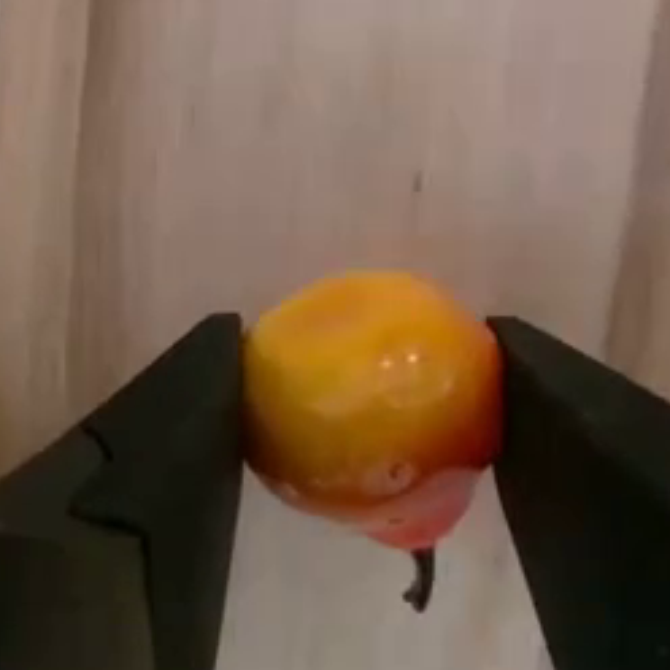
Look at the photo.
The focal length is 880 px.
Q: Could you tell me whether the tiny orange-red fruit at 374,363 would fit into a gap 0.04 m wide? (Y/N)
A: Y
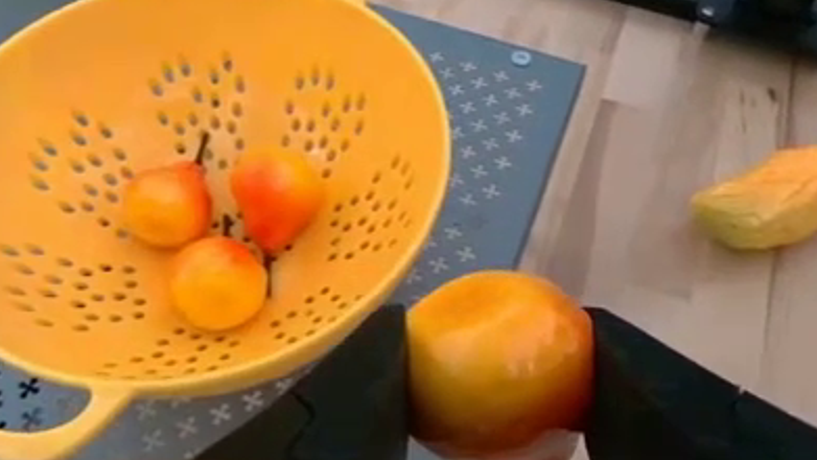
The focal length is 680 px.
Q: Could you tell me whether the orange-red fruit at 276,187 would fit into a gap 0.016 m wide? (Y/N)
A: N
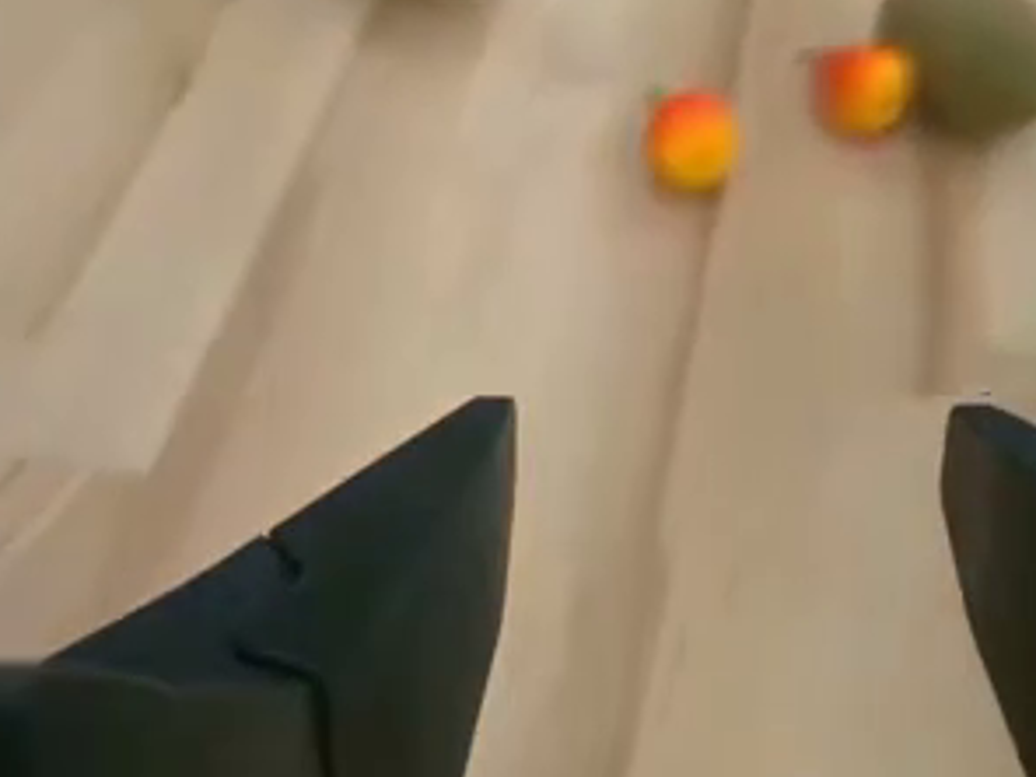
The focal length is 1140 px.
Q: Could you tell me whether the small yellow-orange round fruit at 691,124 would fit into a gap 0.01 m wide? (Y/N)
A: N
